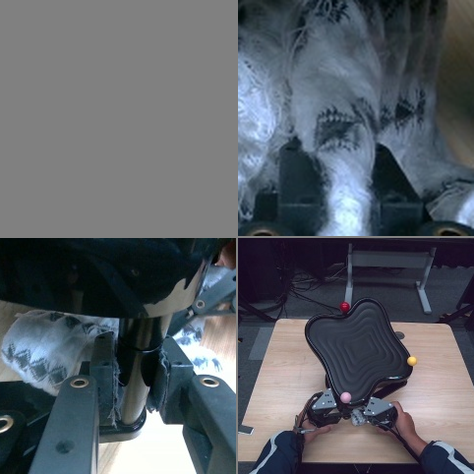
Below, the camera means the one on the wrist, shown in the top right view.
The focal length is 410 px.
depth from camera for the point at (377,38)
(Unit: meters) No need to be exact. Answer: 0.10 m
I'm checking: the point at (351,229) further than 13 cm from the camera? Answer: No
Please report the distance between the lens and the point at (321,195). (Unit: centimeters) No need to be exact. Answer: 8 cm
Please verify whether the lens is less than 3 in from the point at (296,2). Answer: No
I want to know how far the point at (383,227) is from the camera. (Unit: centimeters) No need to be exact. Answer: 8 cm
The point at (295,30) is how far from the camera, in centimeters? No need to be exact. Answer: 9 cm
